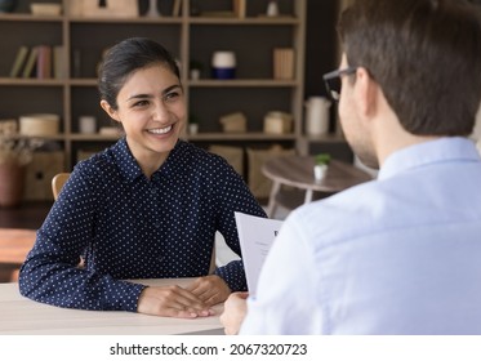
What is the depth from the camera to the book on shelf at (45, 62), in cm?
617.6
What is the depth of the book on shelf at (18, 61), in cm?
618.8
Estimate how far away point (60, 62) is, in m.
6.22
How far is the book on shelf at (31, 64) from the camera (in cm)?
618.8
